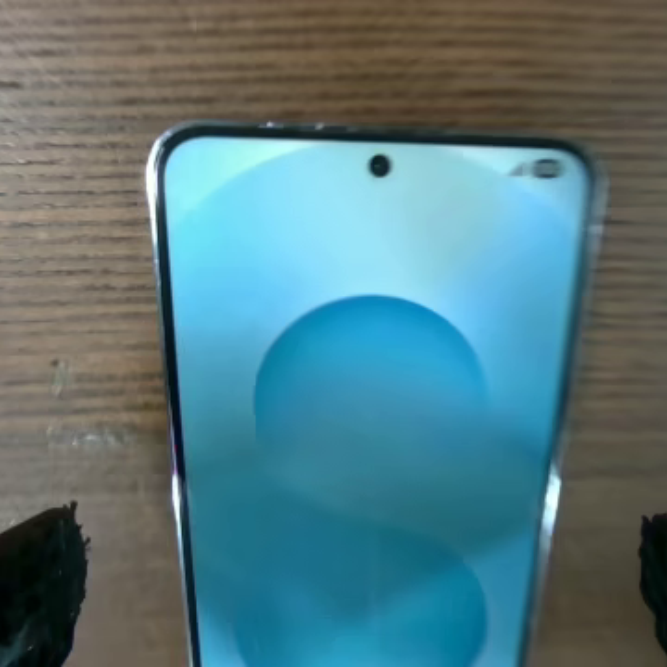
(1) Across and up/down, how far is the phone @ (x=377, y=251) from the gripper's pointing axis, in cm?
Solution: 0.1 centimeters to the right, 4.1 centimeters up.
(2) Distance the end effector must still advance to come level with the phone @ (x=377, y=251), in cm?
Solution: Roughly 2.4 centimeters.
